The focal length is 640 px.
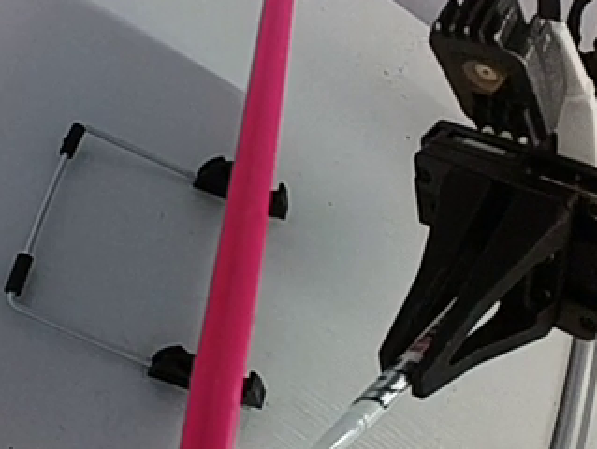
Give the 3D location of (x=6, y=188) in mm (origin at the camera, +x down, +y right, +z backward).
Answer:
(-25, -200, -405)

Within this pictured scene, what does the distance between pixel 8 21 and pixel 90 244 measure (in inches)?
9.07

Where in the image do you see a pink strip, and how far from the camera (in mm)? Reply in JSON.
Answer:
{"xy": [238, 249], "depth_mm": 82}

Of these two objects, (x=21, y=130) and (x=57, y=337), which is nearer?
(x=57, y=337)

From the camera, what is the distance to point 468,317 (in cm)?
21.7

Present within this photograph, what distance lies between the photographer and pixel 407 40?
2.430 feet

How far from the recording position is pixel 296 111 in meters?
0.58

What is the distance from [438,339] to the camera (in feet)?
0.71

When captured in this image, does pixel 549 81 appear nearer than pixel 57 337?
Yes

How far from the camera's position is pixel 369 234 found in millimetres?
533

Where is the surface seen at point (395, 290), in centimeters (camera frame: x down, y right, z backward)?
(5.3, 8.0, -51.4)

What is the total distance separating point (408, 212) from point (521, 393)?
0.622 ft

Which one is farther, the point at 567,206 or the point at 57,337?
the point at 57,337

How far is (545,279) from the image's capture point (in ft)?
0.80

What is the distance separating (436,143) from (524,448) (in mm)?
340

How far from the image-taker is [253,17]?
63.0cm

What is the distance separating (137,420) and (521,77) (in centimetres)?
29.2

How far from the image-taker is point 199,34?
0.58 metres
